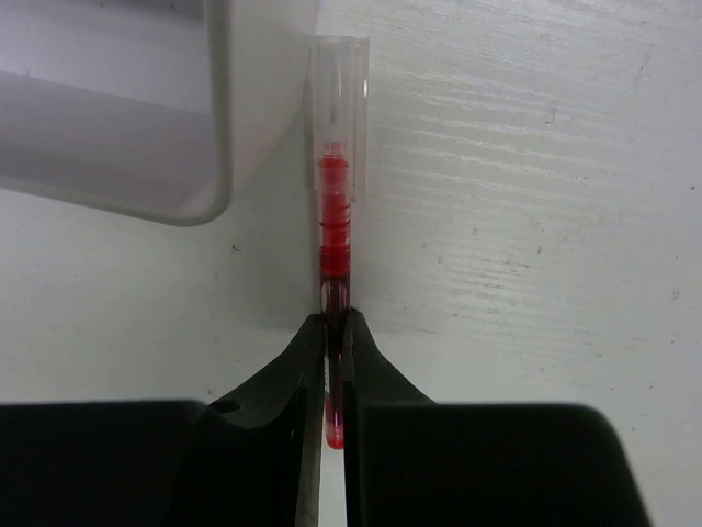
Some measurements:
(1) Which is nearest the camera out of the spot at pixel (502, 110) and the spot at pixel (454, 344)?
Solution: the spot at pixel (502, 110)
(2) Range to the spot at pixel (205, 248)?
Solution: 5.5 in
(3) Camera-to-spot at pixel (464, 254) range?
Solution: 5.4 in
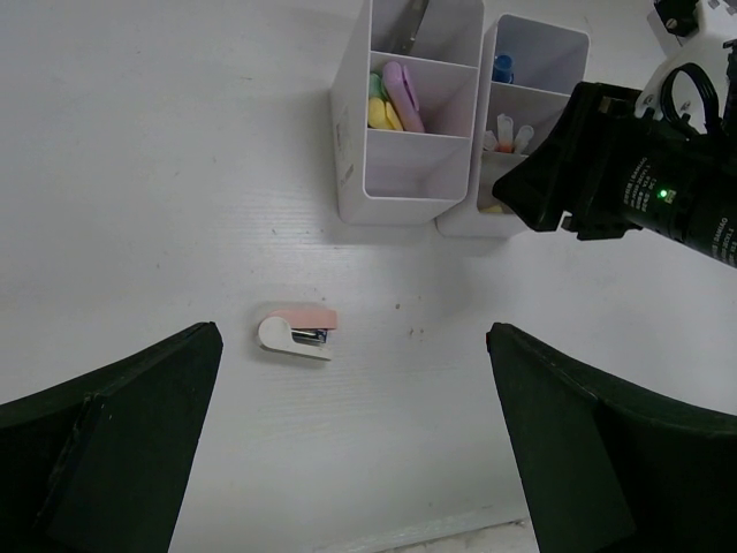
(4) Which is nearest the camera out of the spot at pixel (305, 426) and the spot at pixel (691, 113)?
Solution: the spot at pixel (691, 113)
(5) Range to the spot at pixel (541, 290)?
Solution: 18.9 in
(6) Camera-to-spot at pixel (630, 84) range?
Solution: 23.3 in
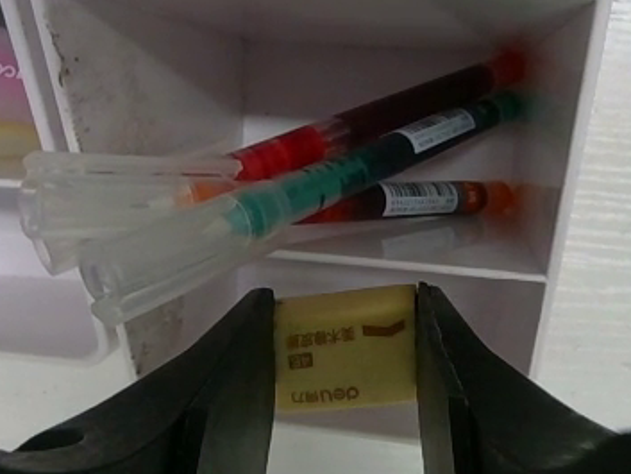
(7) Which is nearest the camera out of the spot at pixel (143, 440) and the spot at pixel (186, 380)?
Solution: the spot at pixel (143, 440)
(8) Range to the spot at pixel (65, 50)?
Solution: 5.1 in
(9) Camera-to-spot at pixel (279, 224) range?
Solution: 5.4 in
